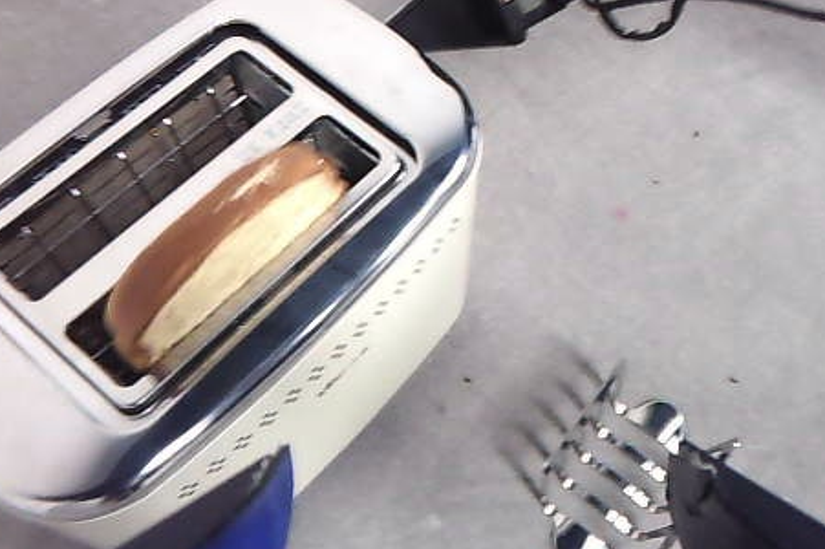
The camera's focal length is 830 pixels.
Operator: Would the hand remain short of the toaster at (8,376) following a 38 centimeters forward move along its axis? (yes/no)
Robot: No.
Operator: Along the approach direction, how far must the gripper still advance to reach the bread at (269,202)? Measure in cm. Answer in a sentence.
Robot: The gripper's remaining advance to be level with the bread at (269,202) is 17.5 centimeters.
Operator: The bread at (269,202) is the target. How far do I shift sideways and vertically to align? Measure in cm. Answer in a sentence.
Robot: To aim the arm at the bread at (269,202), jog it 7.6 centimeters to the left and 0.2 centimeters up.
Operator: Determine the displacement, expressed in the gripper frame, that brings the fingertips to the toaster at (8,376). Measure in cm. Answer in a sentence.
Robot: It's 17.8 centimeters to the left, 6.3 centimeters down and 16.9 centimeters forward in the gripper's frame.
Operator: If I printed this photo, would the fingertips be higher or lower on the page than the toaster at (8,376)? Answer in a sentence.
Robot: In the photo, the fingertips appear lower than the toaster at (8,376).
